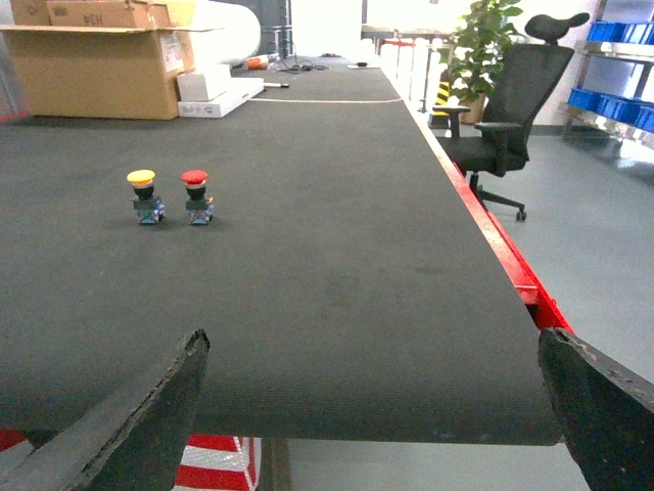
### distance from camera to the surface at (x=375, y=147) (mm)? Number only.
1015

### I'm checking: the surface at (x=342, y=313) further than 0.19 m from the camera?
yes

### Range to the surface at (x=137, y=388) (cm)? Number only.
7.7

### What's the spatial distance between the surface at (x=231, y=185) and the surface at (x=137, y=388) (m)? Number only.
0.749

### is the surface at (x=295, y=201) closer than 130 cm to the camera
yes

